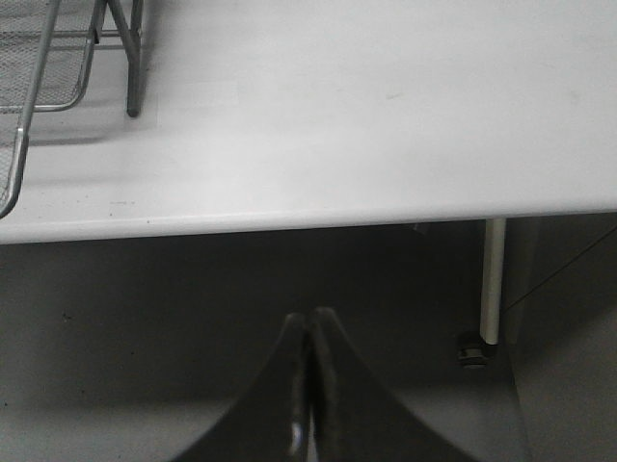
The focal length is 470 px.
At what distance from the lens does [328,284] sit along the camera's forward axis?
1.14 metres

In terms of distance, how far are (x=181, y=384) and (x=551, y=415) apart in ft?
2.38

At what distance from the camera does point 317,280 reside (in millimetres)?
1138

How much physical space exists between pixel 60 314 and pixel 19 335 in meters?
0.10

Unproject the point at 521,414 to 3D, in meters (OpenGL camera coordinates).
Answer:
(0.443, -0.400, -0.983)

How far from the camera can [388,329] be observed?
3.568ft

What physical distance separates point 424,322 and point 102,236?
853 mm

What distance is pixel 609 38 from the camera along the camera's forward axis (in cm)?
49.1

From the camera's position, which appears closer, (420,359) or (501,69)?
(501,69)

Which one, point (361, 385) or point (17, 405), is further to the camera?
point (17, 405)

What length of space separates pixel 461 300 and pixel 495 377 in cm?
17.9

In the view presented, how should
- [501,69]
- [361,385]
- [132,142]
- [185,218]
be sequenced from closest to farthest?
1. [361,385]
2. [185,218]
3. [132,142]
4. [501,69]

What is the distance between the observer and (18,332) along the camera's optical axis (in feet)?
3.62

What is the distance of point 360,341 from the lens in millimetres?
1075

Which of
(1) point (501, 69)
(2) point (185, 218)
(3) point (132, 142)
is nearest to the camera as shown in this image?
(2) point (185, 218)

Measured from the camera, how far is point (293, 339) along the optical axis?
96 mm

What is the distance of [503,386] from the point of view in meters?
1.03

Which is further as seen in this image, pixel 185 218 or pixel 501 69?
pixel 501 69

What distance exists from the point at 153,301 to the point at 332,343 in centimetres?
110.0

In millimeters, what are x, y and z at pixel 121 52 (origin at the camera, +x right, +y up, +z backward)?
(-185, 169, -482)

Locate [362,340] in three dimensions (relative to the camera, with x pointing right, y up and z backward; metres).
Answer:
(0.130, -0.273, -1.077)

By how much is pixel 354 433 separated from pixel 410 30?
19.59 inches

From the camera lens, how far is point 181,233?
0.40m
